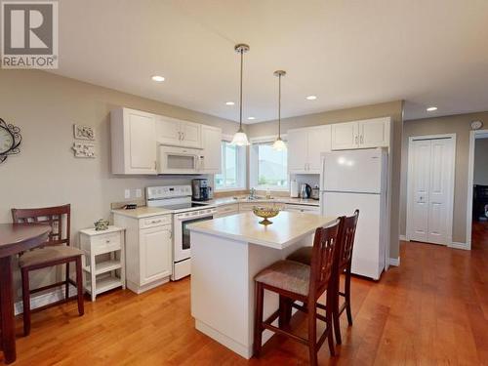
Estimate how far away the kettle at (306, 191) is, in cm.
453.1
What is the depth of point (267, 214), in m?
2.229
